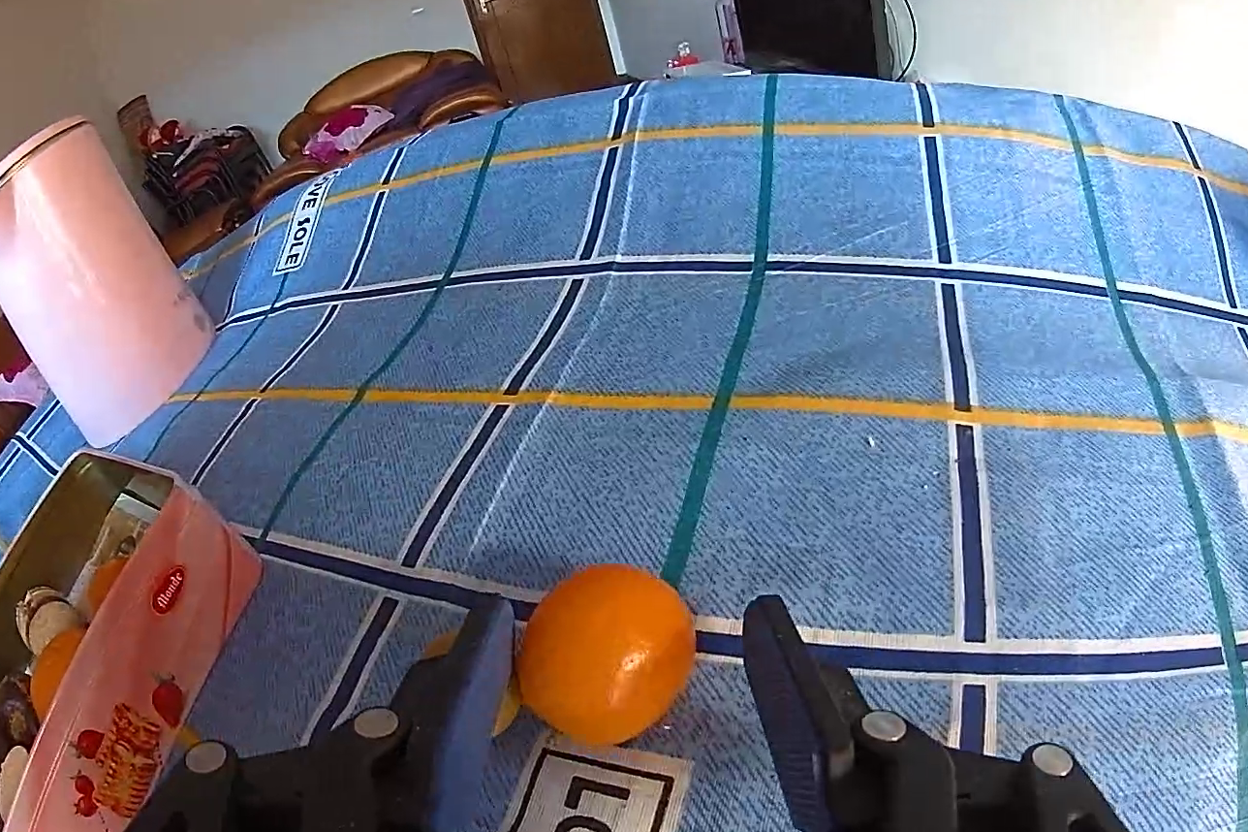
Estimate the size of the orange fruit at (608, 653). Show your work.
Real size ≈ 3.3 cm
Opposite edges: (539, 605), (673, 699)
Size in pixels = sqrt((673 - 539)^2 + (699 - 605)^2) = 164 px
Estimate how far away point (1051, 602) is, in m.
0.115
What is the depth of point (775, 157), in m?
0.242
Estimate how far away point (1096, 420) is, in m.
0.144
